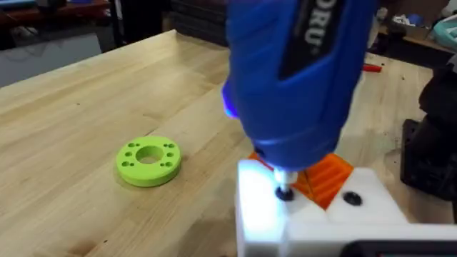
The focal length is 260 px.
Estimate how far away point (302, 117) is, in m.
0.110
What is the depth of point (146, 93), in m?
0.539
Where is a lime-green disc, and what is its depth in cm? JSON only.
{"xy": [148, 159], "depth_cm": 38.8}
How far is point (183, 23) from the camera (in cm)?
80.7
